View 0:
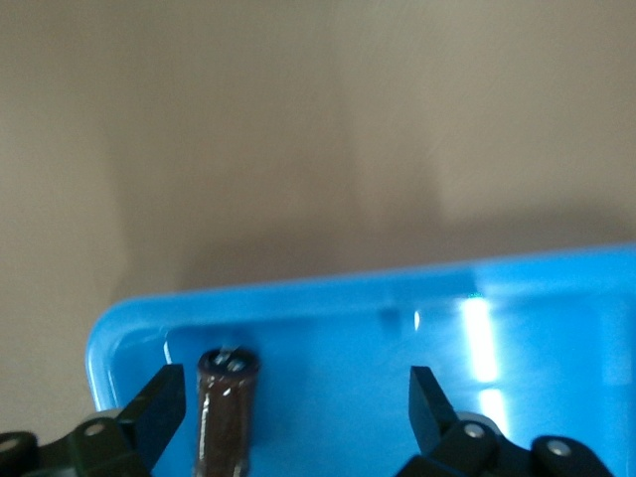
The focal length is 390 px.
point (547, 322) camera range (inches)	6.7
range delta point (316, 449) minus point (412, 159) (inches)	1.3
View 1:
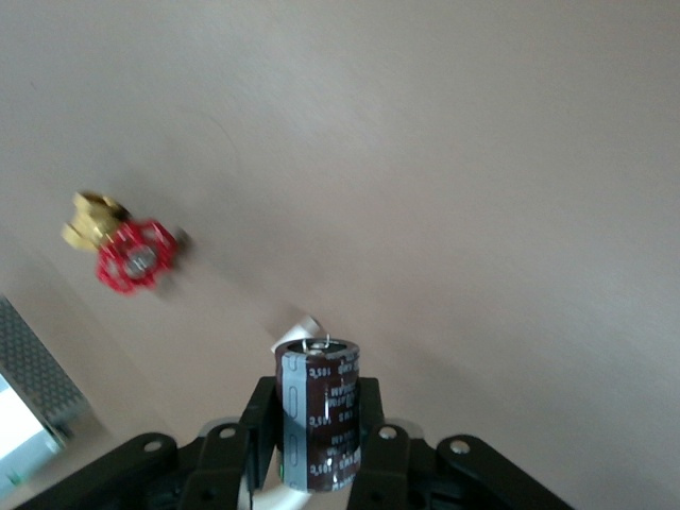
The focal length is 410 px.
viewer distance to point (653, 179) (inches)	9.0
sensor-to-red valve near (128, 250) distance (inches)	9.8
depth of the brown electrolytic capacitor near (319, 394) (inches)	5.2
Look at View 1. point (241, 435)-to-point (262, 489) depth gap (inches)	7.3
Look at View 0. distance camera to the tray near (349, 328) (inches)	7.3
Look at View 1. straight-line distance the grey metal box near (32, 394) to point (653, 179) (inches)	16.7
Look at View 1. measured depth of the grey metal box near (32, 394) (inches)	11.4
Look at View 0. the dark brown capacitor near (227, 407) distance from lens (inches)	7.2
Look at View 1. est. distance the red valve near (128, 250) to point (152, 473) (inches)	7.0
